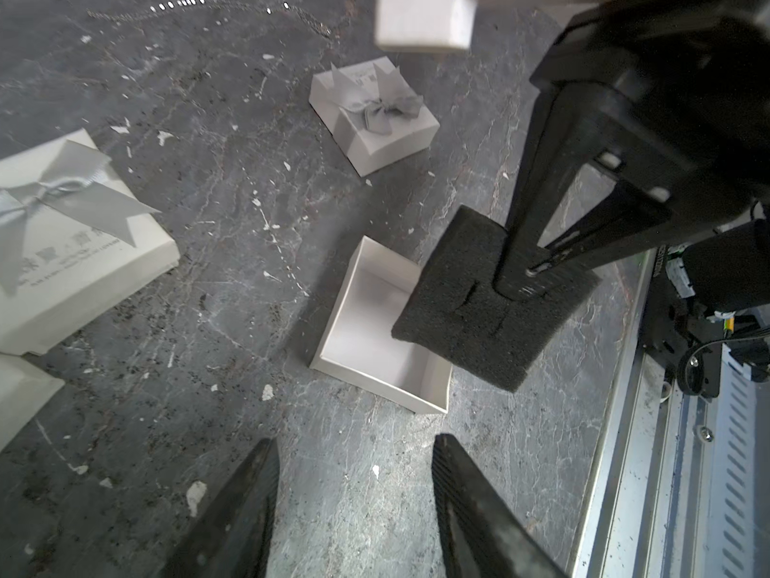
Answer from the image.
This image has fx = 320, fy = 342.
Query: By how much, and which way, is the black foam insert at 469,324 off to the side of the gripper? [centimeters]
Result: Maybe 5.3 centimeters to the right.
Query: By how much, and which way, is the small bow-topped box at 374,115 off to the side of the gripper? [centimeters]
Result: Maybe 1.4 centimeters to the right.
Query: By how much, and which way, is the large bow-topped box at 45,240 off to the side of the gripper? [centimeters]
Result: Maybe 13.4 centimeters to the left.
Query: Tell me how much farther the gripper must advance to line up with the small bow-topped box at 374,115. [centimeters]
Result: The small bow-topped box at 374,115 is 19.8 centimeters ahead.
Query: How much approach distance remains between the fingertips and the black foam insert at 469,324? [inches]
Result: 2.4 inches or so.
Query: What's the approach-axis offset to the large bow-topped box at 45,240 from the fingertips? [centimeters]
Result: Roughly 6.8 centimeters ahead of the tips.
